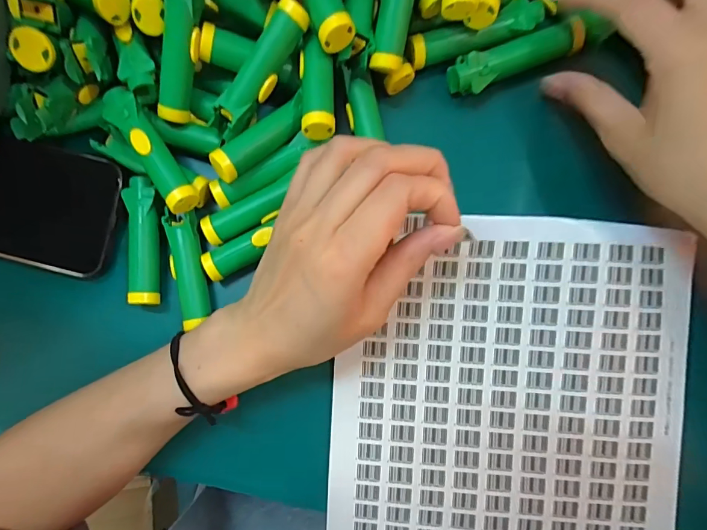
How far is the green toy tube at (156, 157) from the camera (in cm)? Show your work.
Opposite edges: (108, 91), (188, 211)
True span ~ 8.9 cm
Span in pixels = sqrt((188 - 108)**2 + (211 - 91)**2) = 144 px
Focal length ~ 420 px
Depth = focal length * true span / span in pixels = 420 * 8.9 / 144 = 26.0 cm
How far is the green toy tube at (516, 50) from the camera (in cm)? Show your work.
Opposite edges: (447, 85), (584, 26)
True span ~ 9.2 cm
Span in pixels = sqrt((584 - 447)**2 + (85 - 26)**2) = 149 px
Depth = focal length * true span / span in pixels = 420 * 9.2 / 149 = 25.9 cm
